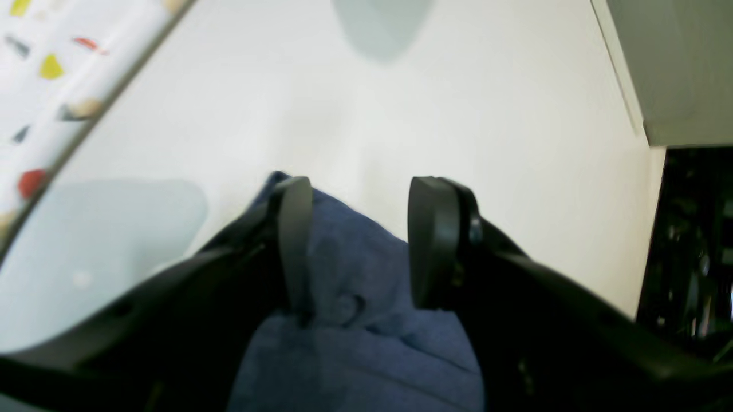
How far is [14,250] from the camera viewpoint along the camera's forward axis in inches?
5.39

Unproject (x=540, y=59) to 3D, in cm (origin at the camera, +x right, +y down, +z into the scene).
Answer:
(22.6, -20.3, 41.8)

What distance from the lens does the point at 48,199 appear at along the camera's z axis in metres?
0.14

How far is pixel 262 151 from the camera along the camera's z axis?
202 millimetres

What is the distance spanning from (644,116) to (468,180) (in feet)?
2.00

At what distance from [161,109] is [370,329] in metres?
0.20

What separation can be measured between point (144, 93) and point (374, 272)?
0.18 metres

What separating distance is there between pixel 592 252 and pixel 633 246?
0.724 feet

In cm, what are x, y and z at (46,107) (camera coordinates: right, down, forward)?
(-15.0, -4.7, 14.0)

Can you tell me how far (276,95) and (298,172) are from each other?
53mm

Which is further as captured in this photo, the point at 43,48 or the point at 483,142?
the point at 483,142

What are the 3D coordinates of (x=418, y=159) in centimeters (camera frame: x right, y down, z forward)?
(4.2, -4.5, 28.5)

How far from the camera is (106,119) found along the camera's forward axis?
0.16 m

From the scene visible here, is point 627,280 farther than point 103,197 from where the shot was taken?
Yes

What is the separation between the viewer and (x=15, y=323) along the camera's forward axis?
5.38 inches

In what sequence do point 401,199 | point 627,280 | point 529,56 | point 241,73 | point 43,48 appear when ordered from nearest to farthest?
point 43,48 → point 241,73 → point 401,199 → point 529,56 → point 627,280

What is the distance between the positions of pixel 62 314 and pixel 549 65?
0.55 metres

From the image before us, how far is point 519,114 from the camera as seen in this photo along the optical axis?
0.39 metres

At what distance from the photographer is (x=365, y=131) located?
0.821 ft

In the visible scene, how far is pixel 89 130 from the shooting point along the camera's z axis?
152 millimetres

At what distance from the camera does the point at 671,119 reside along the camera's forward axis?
638 millimetres

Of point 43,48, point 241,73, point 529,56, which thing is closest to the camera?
point 43,48

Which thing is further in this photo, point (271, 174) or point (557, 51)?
point (557, 51)
